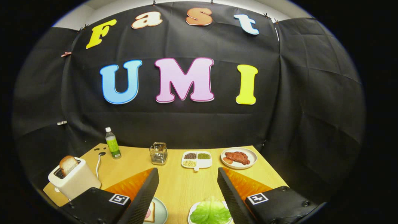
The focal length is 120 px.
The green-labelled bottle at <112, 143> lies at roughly 54 cm from the camera.
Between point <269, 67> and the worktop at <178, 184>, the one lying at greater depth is point <269, 67>.
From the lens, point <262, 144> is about 93 cm away.
